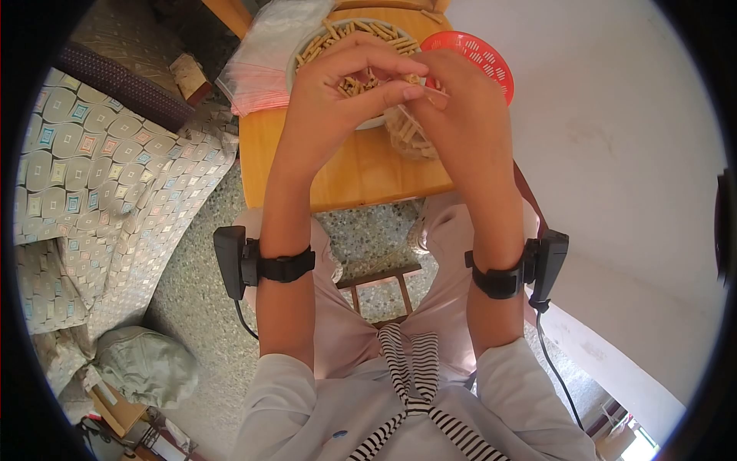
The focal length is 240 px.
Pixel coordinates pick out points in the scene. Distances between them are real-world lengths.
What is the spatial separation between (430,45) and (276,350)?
47.6 cm

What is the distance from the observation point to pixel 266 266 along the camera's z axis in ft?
0.659

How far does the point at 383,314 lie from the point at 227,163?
77.4 cm

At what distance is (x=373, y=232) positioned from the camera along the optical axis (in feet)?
2.644

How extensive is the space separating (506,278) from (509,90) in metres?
0.308

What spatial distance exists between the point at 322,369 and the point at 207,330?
37.69 inches

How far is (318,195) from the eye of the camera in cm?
35.2

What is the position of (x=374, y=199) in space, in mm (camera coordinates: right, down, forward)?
(0, -44, 357)

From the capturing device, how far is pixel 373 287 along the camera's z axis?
2.725 feet

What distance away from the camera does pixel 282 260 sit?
8.05 inches

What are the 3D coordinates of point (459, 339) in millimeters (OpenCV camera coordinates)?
(136, 176, 331)

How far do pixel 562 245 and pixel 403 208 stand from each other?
0.641 meters

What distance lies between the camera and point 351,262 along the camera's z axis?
817 mm

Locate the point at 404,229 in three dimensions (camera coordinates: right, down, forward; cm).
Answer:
(10.2, 0.1, 80.4)

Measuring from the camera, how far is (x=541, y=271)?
0.598 feet

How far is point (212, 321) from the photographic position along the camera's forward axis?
0.859 meters

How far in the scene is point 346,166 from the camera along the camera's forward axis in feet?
1.135
